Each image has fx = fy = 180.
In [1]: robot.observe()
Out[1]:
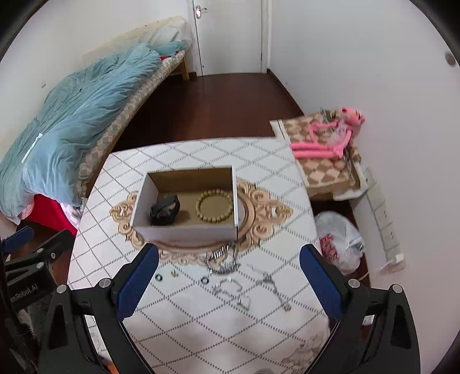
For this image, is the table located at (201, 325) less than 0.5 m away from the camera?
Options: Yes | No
Yes
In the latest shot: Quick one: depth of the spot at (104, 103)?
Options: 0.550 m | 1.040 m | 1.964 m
0.550 m
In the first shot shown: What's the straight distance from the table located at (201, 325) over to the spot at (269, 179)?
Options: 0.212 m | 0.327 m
0.327 m
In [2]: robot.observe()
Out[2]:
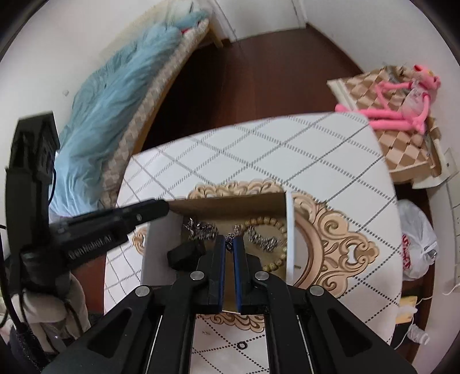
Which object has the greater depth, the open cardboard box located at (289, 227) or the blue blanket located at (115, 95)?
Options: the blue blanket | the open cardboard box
the blue blanket
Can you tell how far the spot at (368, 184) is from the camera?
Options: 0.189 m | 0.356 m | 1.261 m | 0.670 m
0.189 m
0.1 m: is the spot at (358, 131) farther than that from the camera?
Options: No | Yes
Yes
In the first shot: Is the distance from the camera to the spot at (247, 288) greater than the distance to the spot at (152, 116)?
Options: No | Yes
No
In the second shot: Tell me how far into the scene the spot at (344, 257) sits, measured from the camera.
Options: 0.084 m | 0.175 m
0.175 m
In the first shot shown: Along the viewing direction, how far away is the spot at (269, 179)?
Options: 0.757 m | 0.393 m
0.393 m
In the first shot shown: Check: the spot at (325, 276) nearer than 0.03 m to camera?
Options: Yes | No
No
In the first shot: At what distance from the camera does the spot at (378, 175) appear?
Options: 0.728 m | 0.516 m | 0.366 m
0.516 m
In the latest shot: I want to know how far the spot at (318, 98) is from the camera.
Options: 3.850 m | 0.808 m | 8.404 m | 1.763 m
0.808 m
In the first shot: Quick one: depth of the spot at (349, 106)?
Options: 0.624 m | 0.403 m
0.624 m
